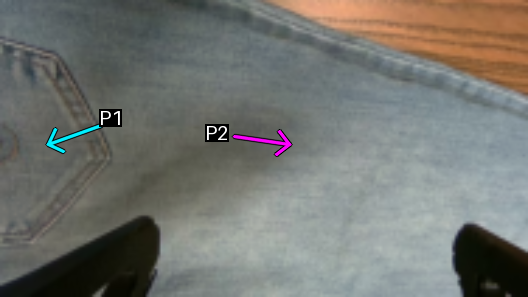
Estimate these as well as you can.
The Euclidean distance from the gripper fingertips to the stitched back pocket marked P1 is 173 mm.
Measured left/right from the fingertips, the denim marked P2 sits 12 mm left.
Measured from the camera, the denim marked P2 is 211 mm away.
